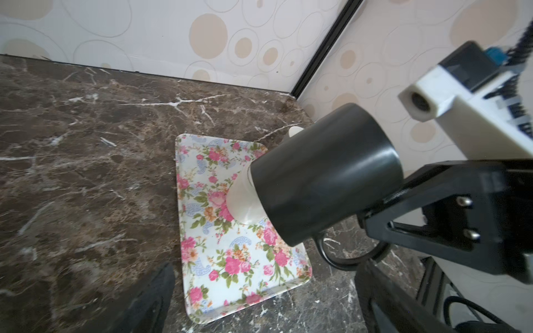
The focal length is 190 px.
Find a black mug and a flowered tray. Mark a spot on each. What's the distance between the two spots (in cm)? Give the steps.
Black mug: at (332, 171), depth ≈ 13.2 cm
Flowered tray: at (241, 266), depth ≈ 29.3 cm
Difference in the image plane ≈ 16.6 cm
Depth difference = 29.3 − 13.2 = 16.1 cm
Straight-line distance = √(difference in the image plane² + depth difference²) = √(16.6² + 16.1²) = 23.1 cm
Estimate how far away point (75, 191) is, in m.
0.25
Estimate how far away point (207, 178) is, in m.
0.35
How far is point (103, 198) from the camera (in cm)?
26.1
